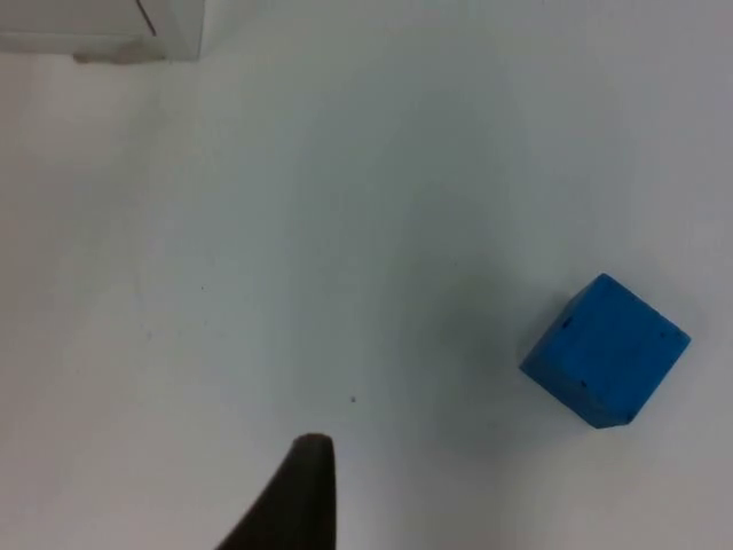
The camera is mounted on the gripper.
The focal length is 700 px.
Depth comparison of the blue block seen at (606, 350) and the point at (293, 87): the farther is the point at (293, 87).
